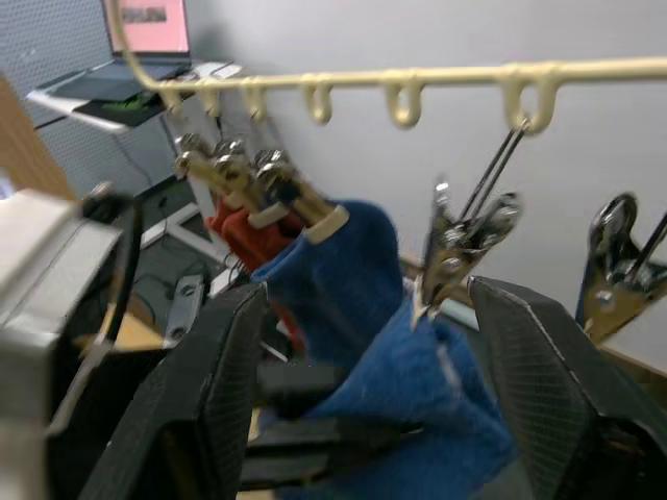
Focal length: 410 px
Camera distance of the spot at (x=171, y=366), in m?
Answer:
0.070
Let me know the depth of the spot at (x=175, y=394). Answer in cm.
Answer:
6.4
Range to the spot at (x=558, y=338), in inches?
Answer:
2.8
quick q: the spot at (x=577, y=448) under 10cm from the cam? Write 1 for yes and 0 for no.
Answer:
1
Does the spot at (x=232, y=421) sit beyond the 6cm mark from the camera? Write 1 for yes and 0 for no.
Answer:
1
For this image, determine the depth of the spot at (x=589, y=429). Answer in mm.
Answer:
61
